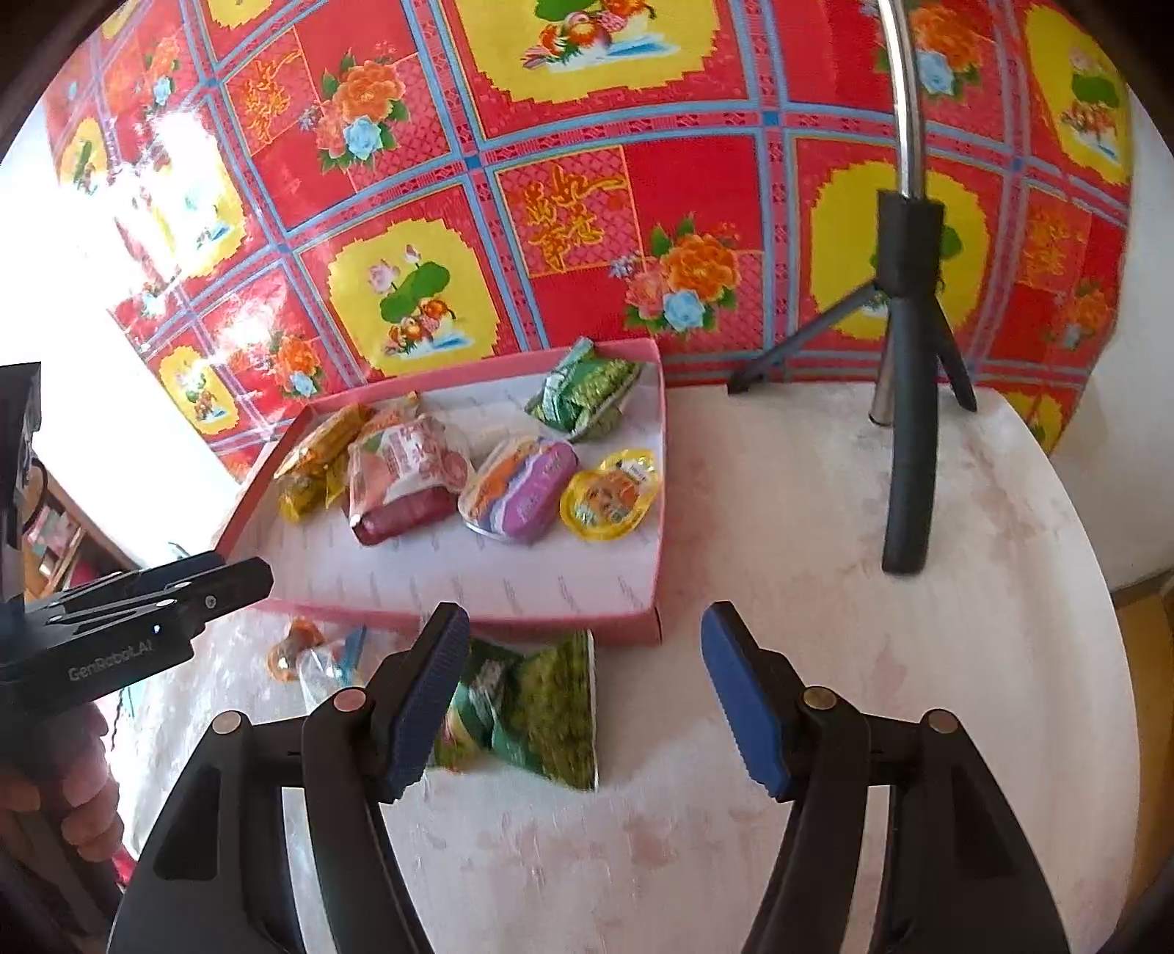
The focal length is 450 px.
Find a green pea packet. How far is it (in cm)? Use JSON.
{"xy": [585, 389], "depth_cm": 23.2}
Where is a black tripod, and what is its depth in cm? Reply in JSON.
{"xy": [919, 339], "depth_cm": 14.0}
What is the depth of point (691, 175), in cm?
17.4
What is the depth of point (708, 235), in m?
0.198
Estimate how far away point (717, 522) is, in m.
0.199
